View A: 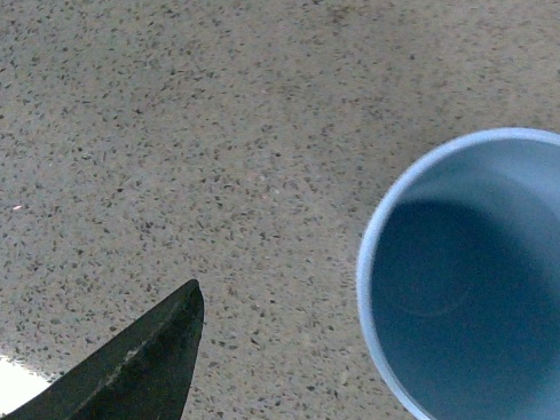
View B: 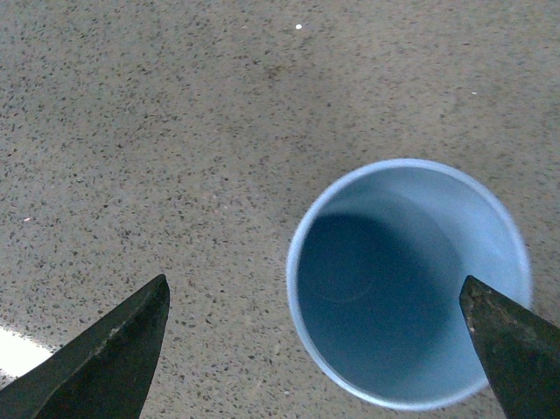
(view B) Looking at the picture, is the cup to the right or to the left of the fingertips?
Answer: right
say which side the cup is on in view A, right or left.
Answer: right
